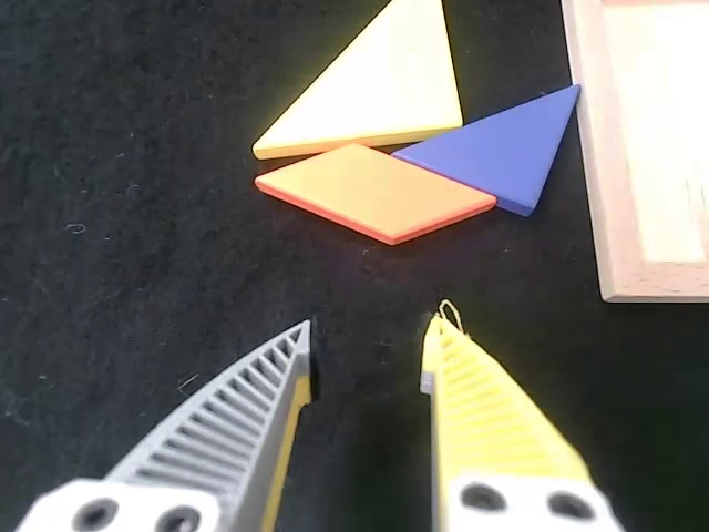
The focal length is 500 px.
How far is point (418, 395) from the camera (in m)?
0.144
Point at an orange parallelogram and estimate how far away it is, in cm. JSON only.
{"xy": [372, 191], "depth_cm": 15.6}
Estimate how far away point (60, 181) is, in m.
0.172
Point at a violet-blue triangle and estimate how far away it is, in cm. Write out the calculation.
Pixel: (503, 150)
Endpoints: (484, 118), (520, 214)
Apparent size = sqrt((520 - 484)**2 + (214 - 118)**2) = 103 px
Physical size ~ 3.4 cm
Depth = focal length * physical size / apparent size = 500 * 3.4 / 103 = 16.5 cm
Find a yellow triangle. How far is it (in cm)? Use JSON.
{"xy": [377, 90], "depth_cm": 16.7}
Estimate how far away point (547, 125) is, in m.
0.161
